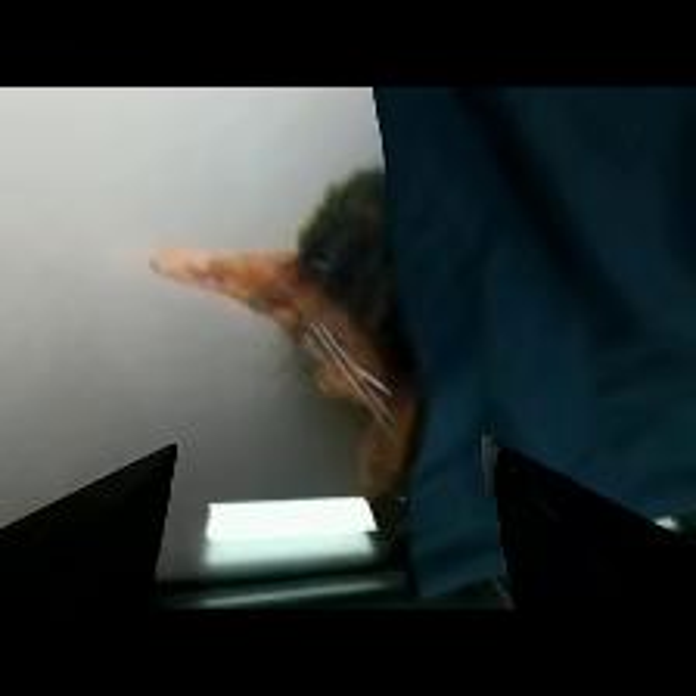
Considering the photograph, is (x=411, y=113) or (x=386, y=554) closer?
(x=411, y=113)

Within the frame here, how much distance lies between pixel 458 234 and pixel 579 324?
0.08 metres

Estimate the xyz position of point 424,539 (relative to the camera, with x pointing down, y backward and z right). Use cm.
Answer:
(8.2, -34.3, 4.6)

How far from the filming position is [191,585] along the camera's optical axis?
1.038ft

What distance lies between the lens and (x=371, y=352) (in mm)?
285

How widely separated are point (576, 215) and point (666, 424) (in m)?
0.13

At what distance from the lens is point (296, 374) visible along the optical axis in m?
0.28

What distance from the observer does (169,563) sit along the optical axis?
0.31 metres

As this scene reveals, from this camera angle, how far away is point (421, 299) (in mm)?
281

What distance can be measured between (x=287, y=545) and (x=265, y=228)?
14.3 cm

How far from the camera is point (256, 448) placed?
293 mm

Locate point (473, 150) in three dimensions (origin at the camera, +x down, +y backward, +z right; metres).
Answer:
(-0.073, -0.259, 0.052)

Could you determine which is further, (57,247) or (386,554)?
(386,554)

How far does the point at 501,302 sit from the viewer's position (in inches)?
11.45

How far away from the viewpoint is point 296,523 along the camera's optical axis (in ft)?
1.04

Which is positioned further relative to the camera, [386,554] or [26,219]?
[386,554]

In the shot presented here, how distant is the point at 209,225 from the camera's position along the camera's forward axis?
0.807 ft

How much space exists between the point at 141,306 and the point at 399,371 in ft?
0.34

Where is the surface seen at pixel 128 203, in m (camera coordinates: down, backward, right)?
(-0.050, -0.236, -0.062)

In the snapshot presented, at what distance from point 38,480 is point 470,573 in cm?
20.6

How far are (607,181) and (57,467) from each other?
0.23 meters
